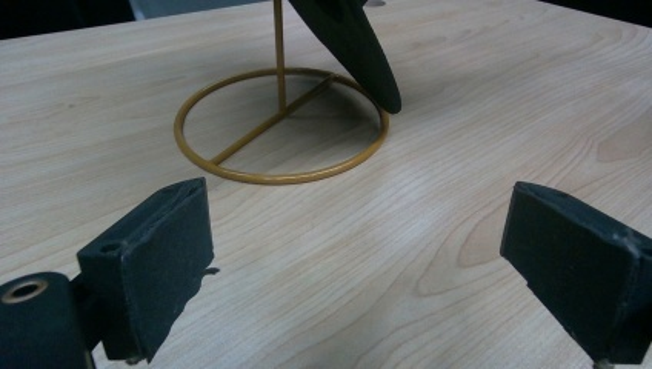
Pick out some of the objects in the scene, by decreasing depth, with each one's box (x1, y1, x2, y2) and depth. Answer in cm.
- dark green object: [289, 0, 401, 114]; 17.6 cm
- dark green object: [501, 183, 652, 364]; 7.4 cm

